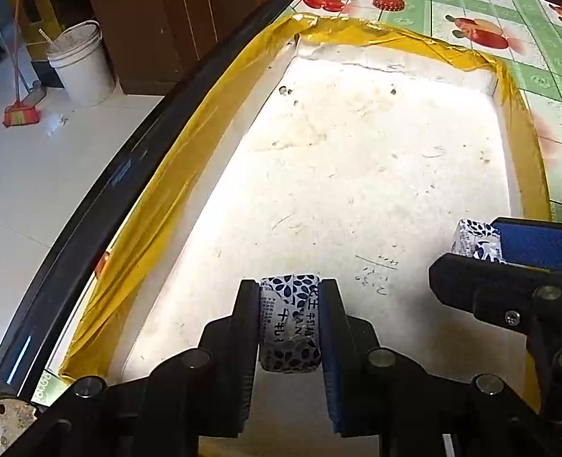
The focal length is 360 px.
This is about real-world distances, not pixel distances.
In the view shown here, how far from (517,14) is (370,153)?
404mm

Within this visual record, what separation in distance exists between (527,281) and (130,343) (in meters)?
0.163

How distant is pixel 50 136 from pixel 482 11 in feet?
5.994

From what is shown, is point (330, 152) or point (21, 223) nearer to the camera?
point (330, 152)

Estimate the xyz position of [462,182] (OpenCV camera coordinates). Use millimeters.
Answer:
(112, -27, 199)

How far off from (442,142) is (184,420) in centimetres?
22.3

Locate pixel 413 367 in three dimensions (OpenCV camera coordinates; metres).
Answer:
(0.030, 0.033, 0.075)

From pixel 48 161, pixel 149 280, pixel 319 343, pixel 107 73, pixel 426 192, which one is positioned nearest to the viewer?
pixel 319 343

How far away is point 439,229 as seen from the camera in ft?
0.599

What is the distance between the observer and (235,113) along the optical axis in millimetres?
213

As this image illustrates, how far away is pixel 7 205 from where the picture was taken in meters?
1.246

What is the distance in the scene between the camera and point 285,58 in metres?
0.262

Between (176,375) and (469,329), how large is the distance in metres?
0.138

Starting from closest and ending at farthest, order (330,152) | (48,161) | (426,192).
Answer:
1. (426,192)
2. (330,152)
3. (48,161)

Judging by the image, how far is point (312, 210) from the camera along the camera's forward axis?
19.6cm

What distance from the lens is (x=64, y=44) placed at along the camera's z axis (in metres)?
1.379

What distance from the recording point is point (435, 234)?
0.181 m

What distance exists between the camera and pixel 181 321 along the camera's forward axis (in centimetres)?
16.5

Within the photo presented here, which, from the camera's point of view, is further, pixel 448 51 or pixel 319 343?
pixel 448 51

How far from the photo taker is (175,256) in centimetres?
18.2

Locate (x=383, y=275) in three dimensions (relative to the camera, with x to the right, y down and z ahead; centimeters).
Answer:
(5.1, 2.4, 17.1)

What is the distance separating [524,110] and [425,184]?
0.085 metres

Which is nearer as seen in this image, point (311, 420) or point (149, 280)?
point (311, 420)
